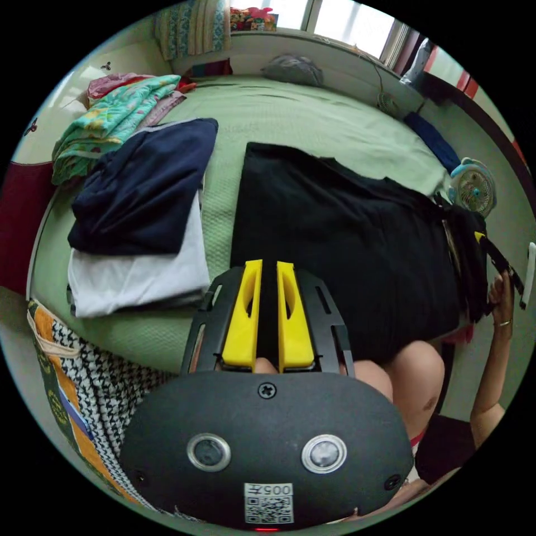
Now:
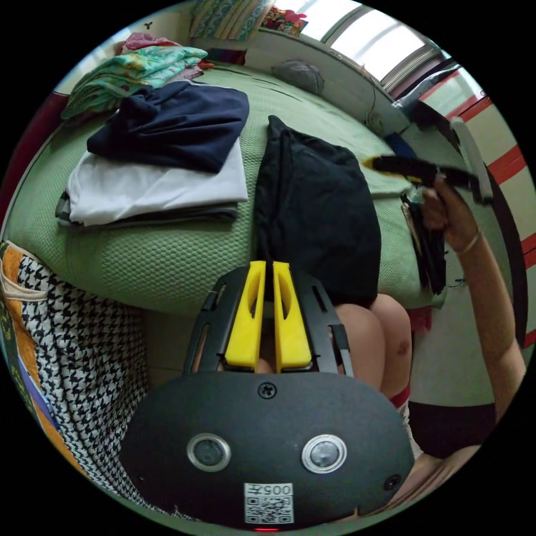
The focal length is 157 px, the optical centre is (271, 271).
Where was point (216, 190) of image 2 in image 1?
[177, 280]
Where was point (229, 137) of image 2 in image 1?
[184, 202]
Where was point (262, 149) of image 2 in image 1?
[233, 194]
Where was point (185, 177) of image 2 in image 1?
[150, 265]
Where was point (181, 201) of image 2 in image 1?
[150, 296]
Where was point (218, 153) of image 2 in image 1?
[174, 229]
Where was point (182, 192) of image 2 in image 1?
[150, 283]
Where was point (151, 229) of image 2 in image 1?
[137, 318]
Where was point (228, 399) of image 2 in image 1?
on the gripper
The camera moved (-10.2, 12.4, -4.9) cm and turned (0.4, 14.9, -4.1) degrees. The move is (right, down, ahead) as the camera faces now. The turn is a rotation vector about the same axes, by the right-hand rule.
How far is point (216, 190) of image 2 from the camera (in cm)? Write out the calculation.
Match in image 1: (177, 280)
Lens distortion: too large to triangulate
Estimated depth ≈ 20.9 cm
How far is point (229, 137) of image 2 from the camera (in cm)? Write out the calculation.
Match in image 1: (184, 202)
Lens distortion: too large to triangulate
Estimated depth ≈ 21.8 cm
